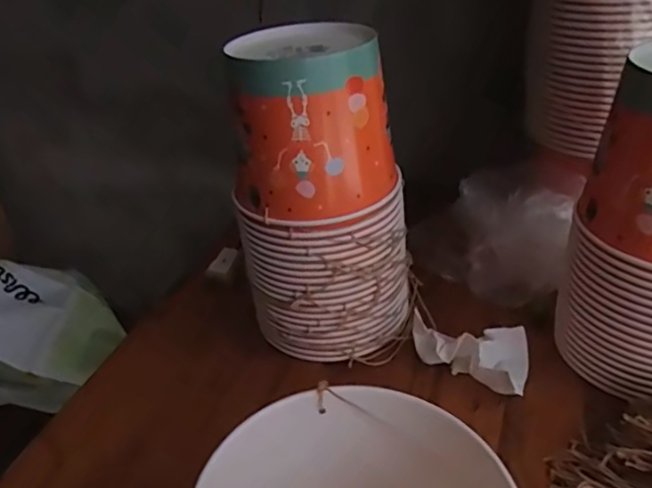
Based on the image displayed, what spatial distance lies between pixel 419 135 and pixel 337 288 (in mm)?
461

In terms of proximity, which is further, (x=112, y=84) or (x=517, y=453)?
(x=112, y=84)

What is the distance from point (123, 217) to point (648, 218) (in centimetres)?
90.7

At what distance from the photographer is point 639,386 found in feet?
1.56

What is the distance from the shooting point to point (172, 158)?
106.1 cm

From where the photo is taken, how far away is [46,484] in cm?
46.6

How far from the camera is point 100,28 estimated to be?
0.92 metres

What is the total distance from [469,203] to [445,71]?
0.30 meters

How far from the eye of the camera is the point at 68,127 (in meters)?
0.98

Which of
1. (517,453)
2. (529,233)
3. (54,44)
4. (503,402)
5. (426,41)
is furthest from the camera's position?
(54,44)

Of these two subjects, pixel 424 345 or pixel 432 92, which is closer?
pixel 424 345

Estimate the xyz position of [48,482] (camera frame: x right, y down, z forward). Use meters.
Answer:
(-0.230, 0.198, 0.468)

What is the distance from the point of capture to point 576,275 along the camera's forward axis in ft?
1.66

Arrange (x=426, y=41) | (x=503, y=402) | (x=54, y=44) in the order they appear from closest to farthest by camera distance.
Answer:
(x=503, y=402), (x=426, y=41), (x=54, y=44)

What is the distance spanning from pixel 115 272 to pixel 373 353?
27.15 inches

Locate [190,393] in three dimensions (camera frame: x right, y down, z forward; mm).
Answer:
(-132, 145, 548)

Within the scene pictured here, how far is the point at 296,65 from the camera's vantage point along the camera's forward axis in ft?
1.39

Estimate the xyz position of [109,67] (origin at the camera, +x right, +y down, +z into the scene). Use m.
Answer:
(-0.369, -0.301, 0.959)

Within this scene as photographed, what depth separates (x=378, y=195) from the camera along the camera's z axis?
1.610ft

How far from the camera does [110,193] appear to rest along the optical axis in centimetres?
105.4

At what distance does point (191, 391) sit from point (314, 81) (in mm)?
318

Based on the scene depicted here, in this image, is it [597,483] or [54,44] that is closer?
[597,483]

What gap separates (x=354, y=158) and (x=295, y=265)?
11.0 cm
